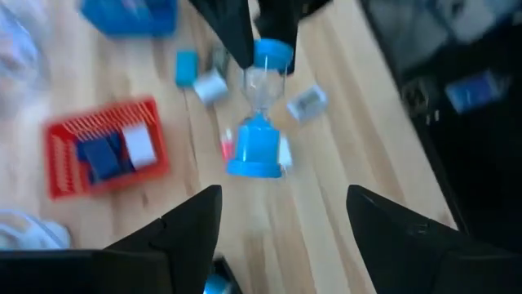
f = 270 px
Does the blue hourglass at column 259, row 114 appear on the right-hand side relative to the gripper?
no
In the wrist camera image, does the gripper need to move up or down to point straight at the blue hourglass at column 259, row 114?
up
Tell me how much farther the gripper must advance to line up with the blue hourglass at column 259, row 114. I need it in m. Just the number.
0.093
